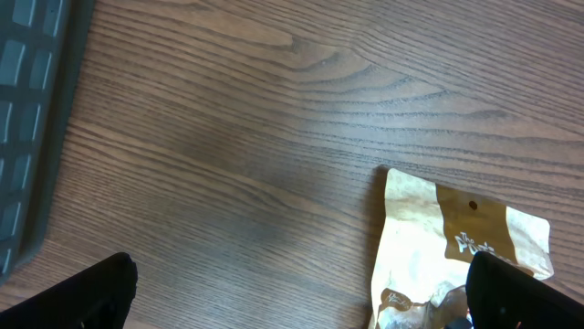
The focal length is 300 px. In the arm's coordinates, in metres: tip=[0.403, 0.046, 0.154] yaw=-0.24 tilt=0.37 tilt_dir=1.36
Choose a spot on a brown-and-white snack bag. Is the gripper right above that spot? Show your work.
Brown-and-white snack bag: pixel (447, 223)
Going straight down, the gripper lands at: (294, 187)
Gap right in the image ~ 0.118 m
Gap up in the image ~ -0.020 m
Image right, in the arm's axes = (cos(yaw), sin(yaw)) = (cos(-0.24), sin(-0.24)) = (0.971, -0.238)
Image up, in the arm's axes = (-sin(yaw), cos(yaw)) = (0.238, 0.971)
Move = gap right * image right + gap up * image up = 0.118 * (0.971, -0.238) + (-0.020) * (0.238, 0.971) = (0.110, -0.048) m
Target = tip + move = (0.403, 0.046) + (0.110, -0.048) = (0.513, -0.002) m
Distance to move = sqrt(0.110**2 + (-0.048)**2) = 0.120 m
Lined up (within 0.02 m)? 0.120 >= 0.02, so no
